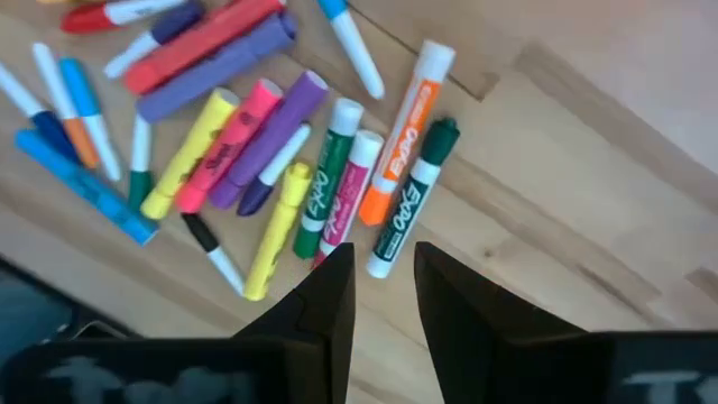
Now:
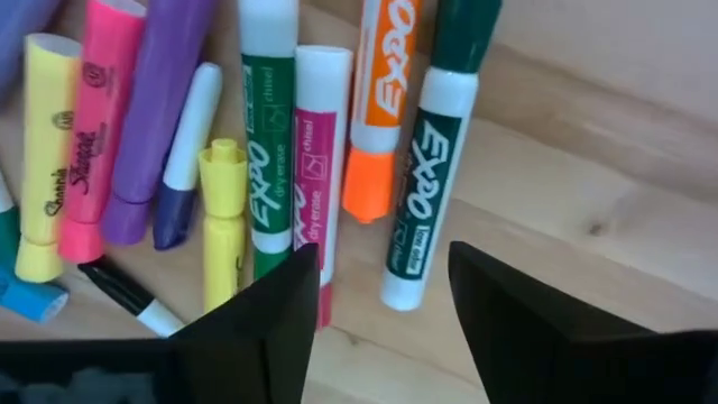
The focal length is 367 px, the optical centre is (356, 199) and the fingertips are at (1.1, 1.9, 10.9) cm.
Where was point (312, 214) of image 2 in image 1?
[341, 215]
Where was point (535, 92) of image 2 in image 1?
[468, 179]
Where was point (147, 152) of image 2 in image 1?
[257, 160]
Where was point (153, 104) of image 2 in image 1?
[270, 138]
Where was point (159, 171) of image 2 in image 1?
[258, 172]
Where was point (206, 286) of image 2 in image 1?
[263, 244]
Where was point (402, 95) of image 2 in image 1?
[403, 168]
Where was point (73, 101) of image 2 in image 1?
[225, 127]
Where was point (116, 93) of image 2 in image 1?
[252, 129]
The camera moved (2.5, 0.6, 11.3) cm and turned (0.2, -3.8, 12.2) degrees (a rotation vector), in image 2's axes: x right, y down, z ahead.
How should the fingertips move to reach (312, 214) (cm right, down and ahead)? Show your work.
Match in image 1: (341, 215)
Lens distortion: small
Corrected for the turn = (341, 215) rotated by (-0.2, 3.8, -12.2) degrees = (369, 216)
Parallax in x = 369 - 312 = 57 px
Pixels from centre = 369 - 356 = 13 px
Depth = (focal length * move right - pixels from centre * move ahead) / parallax = (367 * 2.5 - 13 * 11.3) / 57 = (917.5 - 146.9) / 57 = 770.6 / 57 = 13.5 cm
Right of the camera = (x - centre x) * depth / focal length = (312 - 356) * 13.5 / 367 = -1.6 cm
Down from the camera = (y - centre y) * depth / focal length = (214 - 199) * 13.5 / 367 = 0.6 cm
From the fingertips = (right, down, depth) - fingertips = (-1.6, 0.6, 13.5) - (1.1, 1.9, 10.9) = (-2.7, -1.3, 2.6) cm
Between the fingers? no
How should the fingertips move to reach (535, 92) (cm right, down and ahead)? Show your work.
Match in image 1: (468, 179)
Lens distortion: small
Corrected for the turn = (468, 179) rotated by (-0.2, 3.8, -12.2) degrees = (488, 153)
Parallax in y = 153 - 92 = 61 px
Pixels from centre = 153 - 199 = -46 px
Depth = (focal length * move down - pixels from centre * move ahead) / parallax = (367 * 0.6 - (-46) * 11.3) / 61 = (220.2 - (-519.8)) / 61 = 740 / 61 = 12.1 cm
Right of the camera = (x - centre x) * depth / focal length = (535 - 356) * 12.1 / 367 = 5.9 cm
Down from the camera = (y - centre y) * depth / focal length = (92 - 199) * 12.1 / 367 = -3.5 cm
From the fingertips = (right, down, depth) - fingertips = (5.9, -3.5, 12.1) - (1.1, 1.9, 10.9) = (4.8, -5.4, 1.2) cm
Between the fingers? no
